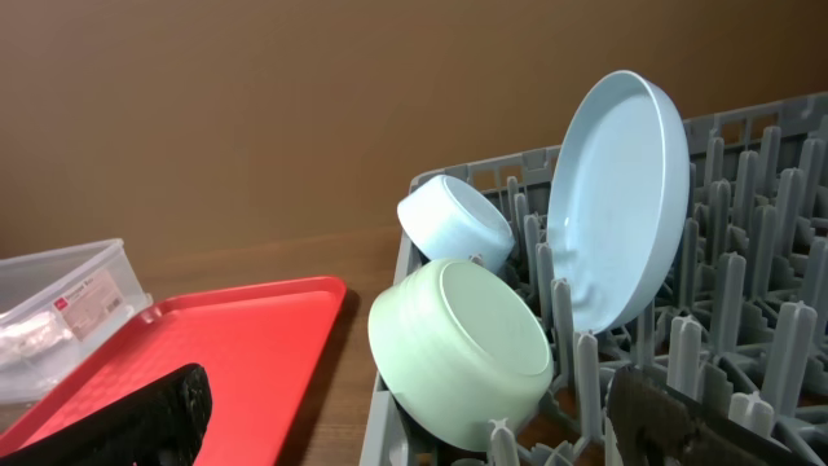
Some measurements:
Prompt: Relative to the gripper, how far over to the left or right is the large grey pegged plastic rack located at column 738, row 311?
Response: Roughly 8.5 inches to the right for the large grey pegged plastic rack located at column 738, row 311.

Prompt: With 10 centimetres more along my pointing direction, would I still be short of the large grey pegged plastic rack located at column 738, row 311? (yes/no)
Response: Yes.

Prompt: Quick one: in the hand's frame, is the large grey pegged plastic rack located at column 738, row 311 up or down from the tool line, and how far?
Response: In the gripper's own frame, the vertical correction needed to align with the large grey pegged plastic rack located at column 738, row 311 is 3.6 inches down.

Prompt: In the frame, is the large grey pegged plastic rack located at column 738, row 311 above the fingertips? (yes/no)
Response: Yes.

